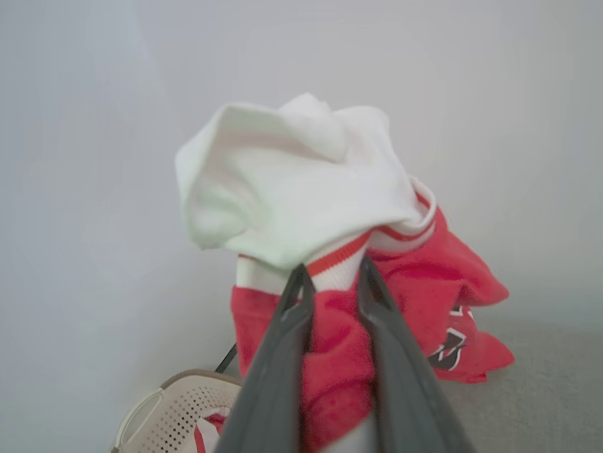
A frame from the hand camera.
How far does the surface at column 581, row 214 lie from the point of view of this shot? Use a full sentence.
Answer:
The surface at column 581, row 214 has a depth from the camera of 34.0 centimeters.
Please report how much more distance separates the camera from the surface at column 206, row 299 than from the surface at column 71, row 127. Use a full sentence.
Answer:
The difference in camera distance, the surface at column 206, row 299 minus the surface at column 71, row 127, is 27.9 centimeters.
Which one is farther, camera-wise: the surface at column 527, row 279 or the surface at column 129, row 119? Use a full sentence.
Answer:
Comparing how far the surface at column 527, row 279 and the surface at column 129, row 119 are from the camera, the farther is the surface at column 129, row 119.
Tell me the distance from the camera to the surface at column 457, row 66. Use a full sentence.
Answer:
The range from the camera to the surface at column 457, row 66 is 33.0 centimeters.
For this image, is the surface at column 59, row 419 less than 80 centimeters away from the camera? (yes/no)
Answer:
Yes.
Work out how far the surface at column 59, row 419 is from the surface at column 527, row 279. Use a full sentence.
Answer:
Between the surface at column 59, row 419 and the surface at column 527, row 279, the distance is 78.4 centimeters.
